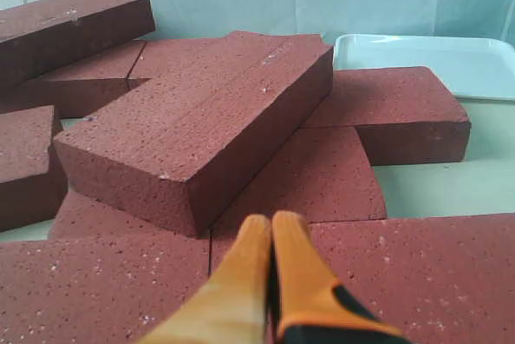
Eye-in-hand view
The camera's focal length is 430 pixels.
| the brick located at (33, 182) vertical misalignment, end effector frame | down 9.2 centimetres |
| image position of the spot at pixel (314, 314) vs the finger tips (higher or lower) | lower |
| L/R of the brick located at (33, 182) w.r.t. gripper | left |
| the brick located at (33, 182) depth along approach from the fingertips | 21.9 centimetres |
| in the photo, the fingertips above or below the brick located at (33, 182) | below |
